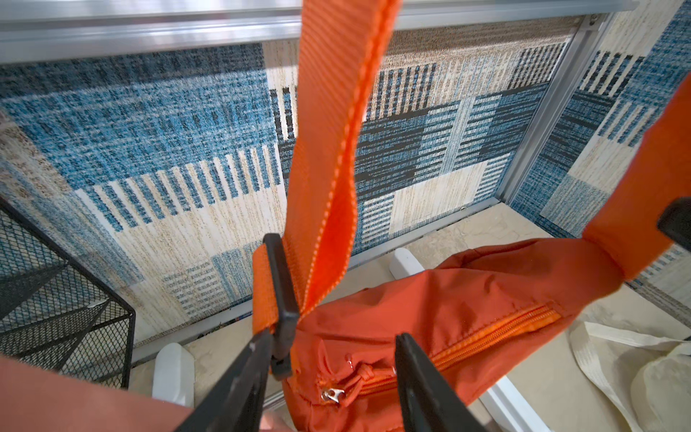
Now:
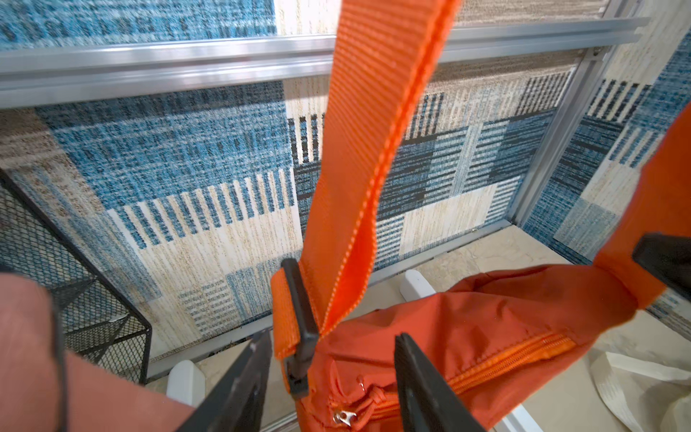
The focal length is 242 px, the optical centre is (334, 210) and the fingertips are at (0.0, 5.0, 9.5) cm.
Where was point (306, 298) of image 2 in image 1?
[287, 276]
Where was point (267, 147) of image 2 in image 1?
[248, 121]
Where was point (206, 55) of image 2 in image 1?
[177, 10]
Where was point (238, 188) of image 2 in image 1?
[219, 166]
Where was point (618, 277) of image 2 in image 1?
[606, 249]
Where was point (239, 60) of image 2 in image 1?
[215, 17]
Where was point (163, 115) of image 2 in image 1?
[128, 83]
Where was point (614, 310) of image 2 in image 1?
[600, 281]
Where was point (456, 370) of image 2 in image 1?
[443, 345]
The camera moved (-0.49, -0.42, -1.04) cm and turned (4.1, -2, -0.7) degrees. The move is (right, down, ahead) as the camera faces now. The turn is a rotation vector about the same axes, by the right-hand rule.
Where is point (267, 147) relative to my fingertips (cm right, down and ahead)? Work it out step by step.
Same point in image 1: (248, 121)
Lens distortion: small
With the camera's turn undone = (248, 121) rotated by (-4.1, 2, 0.7) degrees = (260, 140)
Shift in x = 260 - 267 = -7 px, too small to triangulate
Depth: about 29.1 cm
Right of the camera: about -8.0 cm
Down from the camera: about -7.0 cm
Offset = (right, down, depth) - fingertips = (-8.0, -7.0, 29.1) - (0.0, 5.0, 9.5) = (-8.0, -12.0, 19.6) cm
Would closing now pinch that exact spot? no
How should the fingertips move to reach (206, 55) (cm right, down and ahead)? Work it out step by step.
Same point in image 1: (177, 10)
Lens distortion: small
With the camera's turn undone = (177, 10) rotated by (-4.1, 2, 0.7) degrees = (199, 40)
Shift in y = 40 - 55 = -15 px
Pixels from centre = 40 - 210 = -170 px
Depth = (focal length * move down - pixels from centre * move ahead) / shift = (242 * (-0.42) - (-170) * (-1.04)) / (-15) = (-101.64 - 176.8) / (-15) = -278.44 / (-15) = 18.6 cm
Right of the camera: about -9.8 cm
Down from the camera: about -11.1 cm
Offset = (right, down, depth) - fingertips = (-9.8, -11.1, 18.6) - (0.0, 5.0, 9.5) = (-9.8, -16.1, 9.1) cm
Would closing now pinch that exact spot? no
